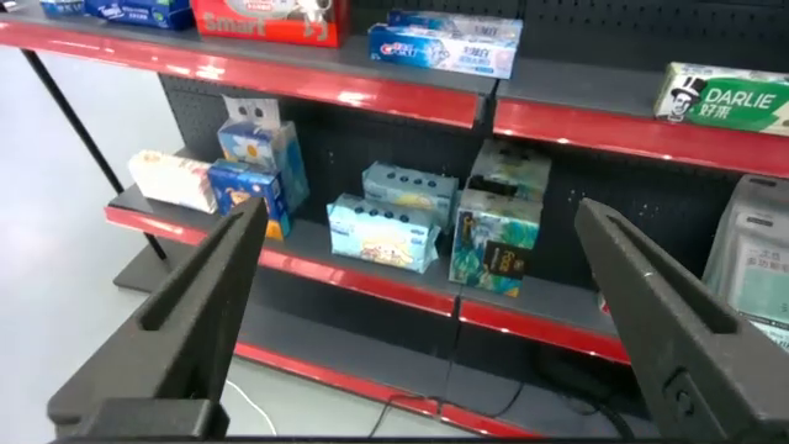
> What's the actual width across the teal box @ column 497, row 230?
Roughly 0.131 metres
